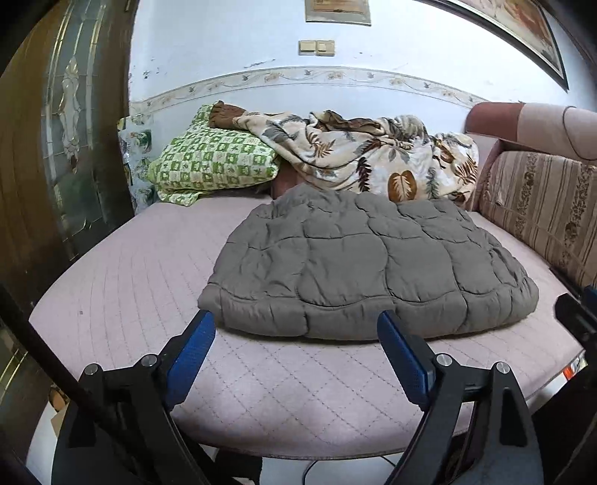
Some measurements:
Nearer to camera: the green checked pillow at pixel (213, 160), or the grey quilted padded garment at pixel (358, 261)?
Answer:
The grey quilted padded garment
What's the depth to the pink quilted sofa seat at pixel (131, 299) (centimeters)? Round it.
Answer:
32 centimeters
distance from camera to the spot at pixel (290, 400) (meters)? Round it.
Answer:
0.21 meters
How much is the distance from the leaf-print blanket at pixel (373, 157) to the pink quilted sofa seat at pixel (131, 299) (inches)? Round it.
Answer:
33 inches
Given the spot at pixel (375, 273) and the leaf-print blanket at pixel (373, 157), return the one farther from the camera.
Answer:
The leaf-print blanket at pixel (373, 157)
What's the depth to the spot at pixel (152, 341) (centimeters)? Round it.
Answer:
25 centimeters
